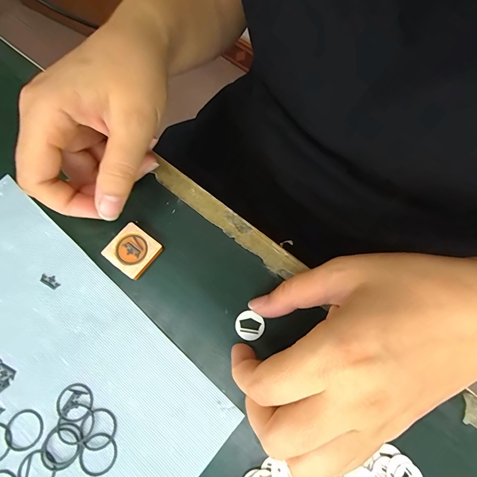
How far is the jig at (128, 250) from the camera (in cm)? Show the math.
Endpoints: (147, 233), (117, 268)
Real span ~ 3.1 cm
Apparent span = sqrt((147 - 117)**2 + (268 - 233)**2) = 46 px
Focal length ~ 310 px
Distance from the camera = focal length * real span / apparent span = 310 * 3.1 / 46 = 20.9 cm
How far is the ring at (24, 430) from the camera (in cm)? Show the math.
Endpoints: (0, 427), (43, 427)
Real span ~ 2.5 cm
Apparent span = 43 - 0 = 43 px
Distance from the camera = focal length * real span / apparent span = 310 * 2.5 / 43 = 18.0 cm
